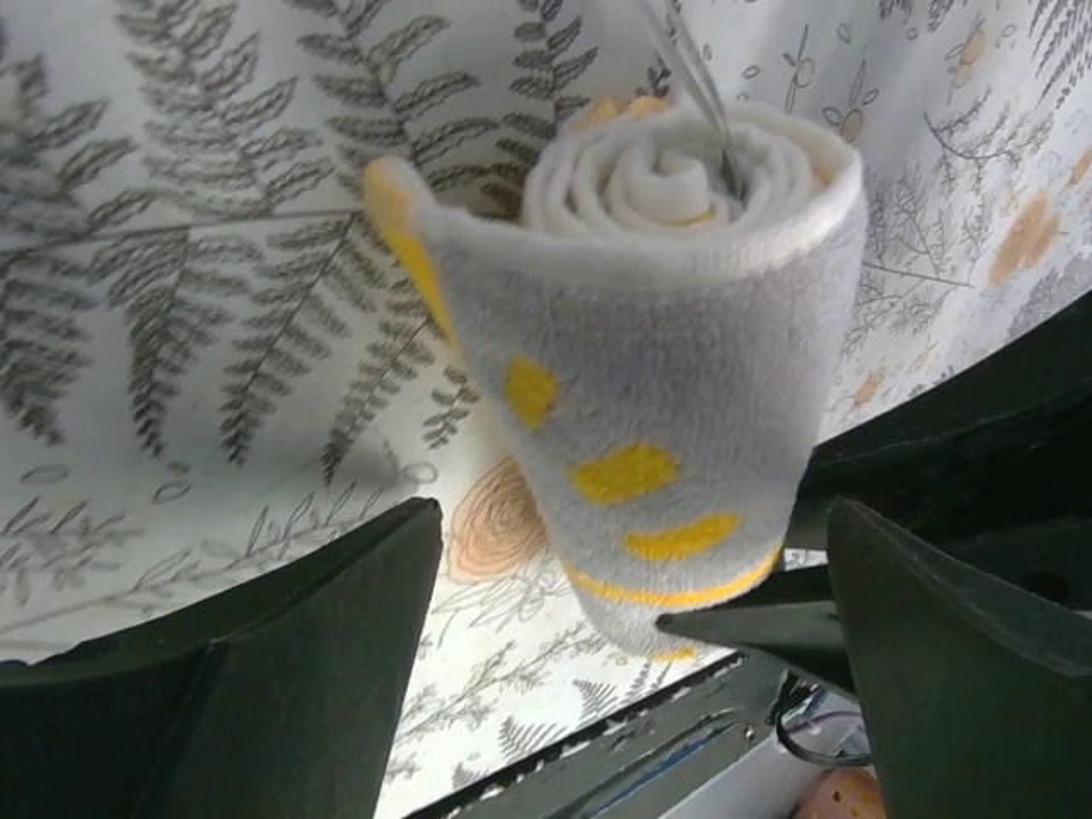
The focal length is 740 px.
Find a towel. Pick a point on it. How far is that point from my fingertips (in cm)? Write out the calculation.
Where the fingertips would meet: pixel (632, 513), depth: about 14.9 cm
Towel: pixel (644, 311), depth: about 9.2 cm
Ahead = object depth - fingertip depth = 9.2 - 14.9 = -5.7 cm
Right of the fingertips: about 0.2 cm
Down from the fingertips: about -3.3 cm
Distance = sqrt(ahead^2 + right^2 + down^2) = sqrt((-5.7)^2 + 0.2^2 + (-3.3)^2) = 6.6 cm
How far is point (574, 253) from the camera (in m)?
0.089
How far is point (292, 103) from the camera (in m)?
0.098
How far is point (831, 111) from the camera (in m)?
0.187
